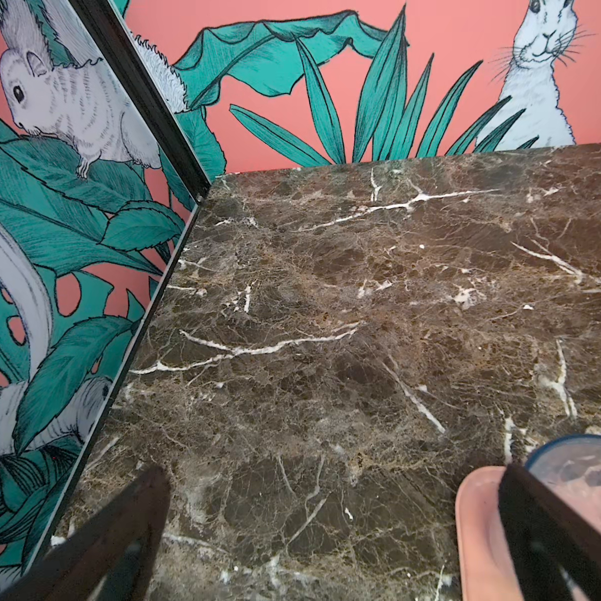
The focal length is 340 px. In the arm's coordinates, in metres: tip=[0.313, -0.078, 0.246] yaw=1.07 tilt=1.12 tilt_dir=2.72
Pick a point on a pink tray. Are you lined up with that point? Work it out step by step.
Pink tray: at (475, 525)
Where the gripper would land, going straight down: (373, 537)
Error right in the picture ≈ 0.081 m
Error up in the picture ≈ 0.006 m
Picture right, in the arm's axes = (cos(yaw), sin(yaw)) = (cos(1.07), sin(1.07)) = (0.480, 0.877)
Picture up, in the arm's axes = (-sin(yaw), cos(yaw)) = (-0.877, 0.480)
Move = error right × picture right + error up × picture up = 0.081 × (0.480, 0.877) + 0.006 × (-0.877, 0.480) = (0.034, 0.074) m
New position = tip + move = (0.313, -0.078) + (0.034, 0.074) = (0.347, -0.004) m
Length of the move = √(0.034² + 0.074²) = 0.081 m
Lined up (within 0.02 m)? 0.081 ≥ 0.02, so no
